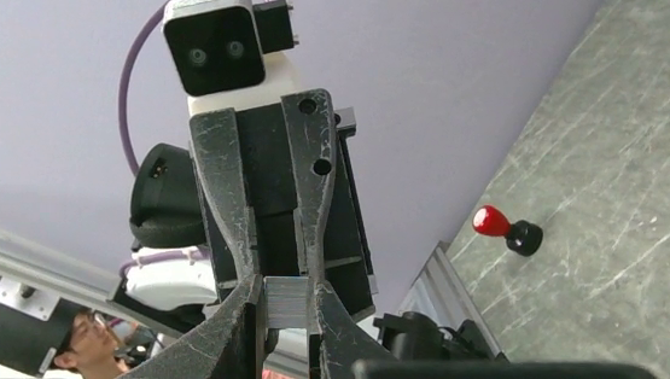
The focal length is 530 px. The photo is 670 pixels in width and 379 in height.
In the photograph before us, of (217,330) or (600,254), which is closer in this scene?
(217,330)

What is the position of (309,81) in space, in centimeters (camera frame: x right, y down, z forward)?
(-3.7, -15.2, 75.2)

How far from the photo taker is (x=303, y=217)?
194mm

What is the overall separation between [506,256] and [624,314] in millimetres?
213

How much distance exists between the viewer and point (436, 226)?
0.843 metres

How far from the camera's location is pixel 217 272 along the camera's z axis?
0.742ft

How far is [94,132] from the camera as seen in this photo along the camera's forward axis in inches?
29.83

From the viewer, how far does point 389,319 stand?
1.812 feet

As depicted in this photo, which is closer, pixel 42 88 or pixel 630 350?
pixel 630 350

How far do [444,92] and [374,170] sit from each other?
0.498ft

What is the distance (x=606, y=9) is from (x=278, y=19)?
623 millimetres

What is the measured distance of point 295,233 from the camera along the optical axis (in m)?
0.222

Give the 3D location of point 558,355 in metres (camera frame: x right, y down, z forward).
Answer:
(0.223, 0.167, 0.525)

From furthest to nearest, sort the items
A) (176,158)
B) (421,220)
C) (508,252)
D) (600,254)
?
(421,220)
(508,252)
(600,254)
(176,158)

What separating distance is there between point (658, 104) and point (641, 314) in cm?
22.4

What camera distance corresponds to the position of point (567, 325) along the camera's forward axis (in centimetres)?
53.2

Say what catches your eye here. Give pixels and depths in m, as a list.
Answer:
- small red-topped black knob (501, 225): 0.620 m

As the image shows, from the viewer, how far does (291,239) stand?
0.736 feet
